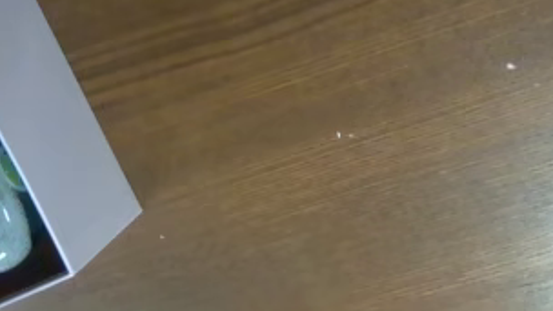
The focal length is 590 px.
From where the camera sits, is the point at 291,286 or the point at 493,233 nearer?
the point at 493,233

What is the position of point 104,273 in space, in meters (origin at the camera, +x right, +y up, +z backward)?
(-0.107, -0.075, -0.392)

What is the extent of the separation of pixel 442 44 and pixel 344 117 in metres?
0.07

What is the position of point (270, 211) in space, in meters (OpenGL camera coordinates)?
(-0.003, -0.034, -0.368)

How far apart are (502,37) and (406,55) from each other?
56 millimetres

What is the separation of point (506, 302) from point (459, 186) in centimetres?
8.3

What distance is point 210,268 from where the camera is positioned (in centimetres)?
38.2

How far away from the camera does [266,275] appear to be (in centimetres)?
37.8

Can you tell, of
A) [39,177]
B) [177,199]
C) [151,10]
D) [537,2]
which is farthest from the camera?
[177,199]

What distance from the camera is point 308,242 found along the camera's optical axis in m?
0.37

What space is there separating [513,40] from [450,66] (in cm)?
3.9

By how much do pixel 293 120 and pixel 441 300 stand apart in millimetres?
147

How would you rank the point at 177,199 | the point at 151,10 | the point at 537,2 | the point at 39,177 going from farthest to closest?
the point at 177,199, the point at 151,10, the point at 537,2, the point at 39,177

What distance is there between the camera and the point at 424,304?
36.9cm

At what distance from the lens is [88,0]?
1.154ft

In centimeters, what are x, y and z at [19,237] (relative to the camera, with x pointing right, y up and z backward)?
(-11.4, -3.6, -28.1)

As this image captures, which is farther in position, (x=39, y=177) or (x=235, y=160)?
(x=235, y=160)

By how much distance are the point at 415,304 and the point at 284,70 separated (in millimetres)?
169

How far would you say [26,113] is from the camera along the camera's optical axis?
0.983 feet

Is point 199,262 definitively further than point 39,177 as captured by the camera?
Yes

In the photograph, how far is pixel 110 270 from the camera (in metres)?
0.39

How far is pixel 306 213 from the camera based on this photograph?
36.5cm

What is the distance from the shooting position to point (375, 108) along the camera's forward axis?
344 mm
